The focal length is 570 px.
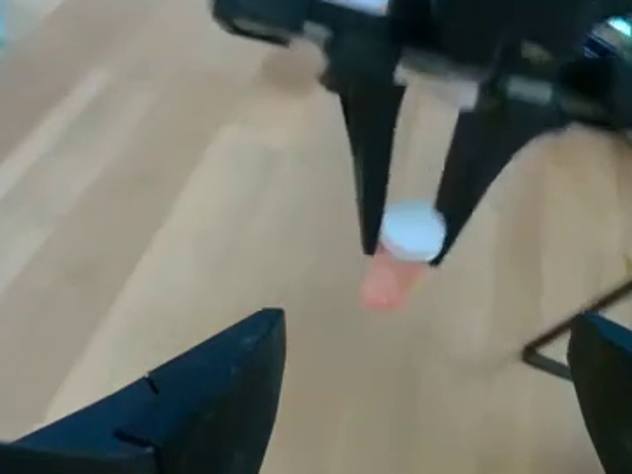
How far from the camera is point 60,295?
1.065 ft

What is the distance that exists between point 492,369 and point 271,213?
192 mm

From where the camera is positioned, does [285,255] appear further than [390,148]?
Yes

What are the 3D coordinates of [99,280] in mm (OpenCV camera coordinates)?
(-122, 25, 338)

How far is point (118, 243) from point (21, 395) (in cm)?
10.1

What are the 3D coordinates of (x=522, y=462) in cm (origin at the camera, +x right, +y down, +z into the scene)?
(13.8, 15.1, 36.5)

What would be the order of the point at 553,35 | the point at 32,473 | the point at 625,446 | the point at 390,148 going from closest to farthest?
the point at 32,473, the point at 625,446, the point at 553,35, the point at 390,148

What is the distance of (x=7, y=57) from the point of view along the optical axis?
0.40 m

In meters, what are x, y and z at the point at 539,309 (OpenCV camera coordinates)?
(0.180, 0.058, 0.438)

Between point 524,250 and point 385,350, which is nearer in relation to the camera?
point 385,350

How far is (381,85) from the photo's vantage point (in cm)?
23.0

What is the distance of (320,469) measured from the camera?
12.54 inches

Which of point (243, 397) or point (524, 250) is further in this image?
point (524, 250)

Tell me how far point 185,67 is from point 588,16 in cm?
33.9

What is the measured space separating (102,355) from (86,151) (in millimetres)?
140

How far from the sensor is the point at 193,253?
368mm

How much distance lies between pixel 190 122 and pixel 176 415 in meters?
0.38

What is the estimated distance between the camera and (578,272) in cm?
48.0

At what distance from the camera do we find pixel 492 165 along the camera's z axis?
0.786 feet

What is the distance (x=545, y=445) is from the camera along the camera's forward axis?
37.7cm

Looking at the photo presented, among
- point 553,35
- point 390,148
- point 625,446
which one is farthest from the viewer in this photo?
point 390,148

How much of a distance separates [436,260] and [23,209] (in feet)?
0.80

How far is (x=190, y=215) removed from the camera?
0.38m
